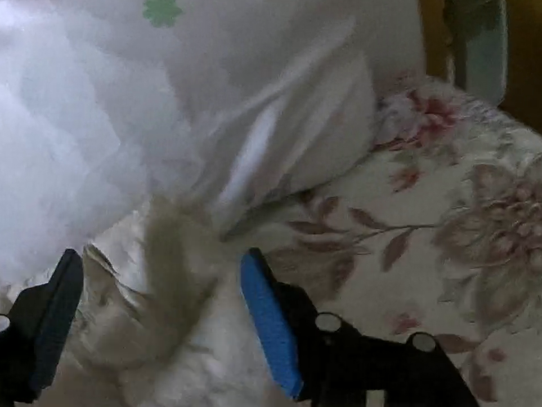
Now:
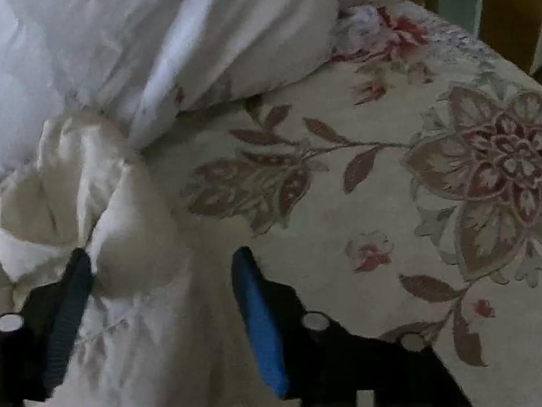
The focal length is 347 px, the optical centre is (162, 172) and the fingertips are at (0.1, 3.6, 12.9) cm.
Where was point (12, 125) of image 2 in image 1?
[109, 222]
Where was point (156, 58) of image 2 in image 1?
[231, 168]
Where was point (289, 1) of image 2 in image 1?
[336, 108]
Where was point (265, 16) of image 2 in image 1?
[318, 125]
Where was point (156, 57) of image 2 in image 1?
[232, 167]
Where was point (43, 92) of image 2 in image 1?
[138, 197]
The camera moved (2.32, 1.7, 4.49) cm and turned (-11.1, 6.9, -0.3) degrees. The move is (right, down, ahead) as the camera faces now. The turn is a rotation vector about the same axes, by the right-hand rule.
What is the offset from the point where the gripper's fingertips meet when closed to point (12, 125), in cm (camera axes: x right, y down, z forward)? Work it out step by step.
Match in image 1: (109, 222)
Lens distortion: too large to triangulate
Depth by eye ≈ 18.6 cm
Right of the camera ≈ -8.7 cm
Down from the camera ≈ -2.7 cm
Offset = (right, down, depth) - fingertips = (-8.7, -2.7, 18.6) - (0.1, 3.6, 12.9) = (-8.8, -6.3, 5.7) cm
Between the fingers? no
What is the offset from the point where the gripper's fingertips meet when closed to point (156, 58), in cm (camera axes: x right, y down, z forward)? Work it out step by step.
Match in image 1: (231, 168)
Lens distortion: too large to triangulate
Depth by eye ≈ 18.9 cm
Right of the camera ≈ -0.4 cm
Down from the camera ≈ -6.4 cm
Offset = (right, down, depth) - fingertips = (-0.4, -6.4, 18.9) - (0.1, 3.6, 12.9) = (-0.5, -10.0, 6.0) cm
Between the fingers? no
